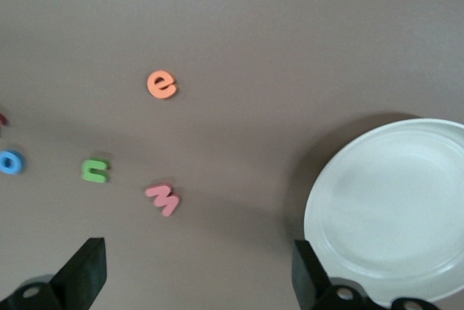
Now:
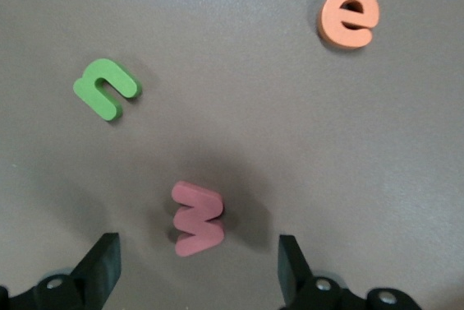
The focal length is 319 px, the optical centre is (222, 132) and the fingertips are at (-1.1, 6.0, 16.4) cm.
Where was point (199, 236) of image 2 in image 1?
[169, 204]
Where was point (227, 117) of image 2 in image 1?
[148, 151]
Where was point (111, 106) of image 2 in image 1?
[101, 176]
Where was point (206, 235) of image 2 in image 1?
[171, 202]
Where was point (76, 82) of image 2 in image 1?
[83, 175]
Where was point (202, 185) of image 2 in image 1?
[157, 183]
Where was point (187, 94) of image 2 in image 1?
[126, 152]
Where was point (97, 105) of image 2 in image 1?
[96, 179]
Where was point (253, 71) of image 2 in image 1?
[141, 126]
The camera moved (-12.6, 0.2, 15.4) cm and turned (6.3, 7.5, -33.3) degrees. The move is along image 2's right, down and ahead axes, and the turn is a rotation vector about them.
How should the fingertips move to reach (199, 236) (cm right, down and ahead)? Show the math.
Same point in image 1: (169, 204)
Lens distortion: small
Without the rotation = (169, 204) rotated by (-6.3, -7.5, 33.3) degrees = (82, 187)
Disparity in x = 82 - 199 = -117 px
Pixels from centre = 82 - 222 = -140 px
Depth = (focal length · move right - pixels from centre · move ahead) / disparity = (319 · (-12.6) - (-140) · 15.4) / (-117) = (-4019.4 - (-2156)) / (-117) = -1863.4 / (-117) = 15.9 cm
Right of the camera = (x - centre x) · depth / focal length = (199 - 222) · 15.9 / 319 = -1.1 cm
Down from the camera = (y - centre y) · depth / focal length = (236 - 132) · 15.9 / 319 = 5.2 cm
Offset = (right, down, depth) - fingertips = (-1.1, 5.2, 15.9) - (-1.1, 6.0, 16.4) = (0.0, -0.8, -0.5) cm
Between the fingers? yes
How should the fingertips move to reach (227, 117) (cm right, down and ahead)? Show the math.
Same point in image 1: (148, 151)
Lens distortion: small
Without the rotation = (148, 151) rotated by (-6.3, -7.5, 33.3) degrees = (96, 128)
Disparity in x = 96 - 227 = -131 px
Pixels from centre = 96 - 222 = -126 px
Depth = (focal length · move right - pixels from centre · move ahead) / disparity = (319 · (-12.6) - (-126) · 15.4) / (-131) = (-4019.4 - (-1940.4)) / (-131) = -2079 / (-131) = 15.9 cm
Right of the camera = (x - centre x) · depth / focal length = (227 - 222) · 15.9 / 319 = 0.2 cm
Down from the camera = (y - centre y) · depth / focal length = (117 - 132) · 15.9 / 319 = -0.7 cm
Offset = (right, down, depth) - fingertips = (0.2, -0.7, 15.9) - (-1.1, 6.0, 16.4) = (1.3, -6.7, -0.5) cm
Between the fingers? no
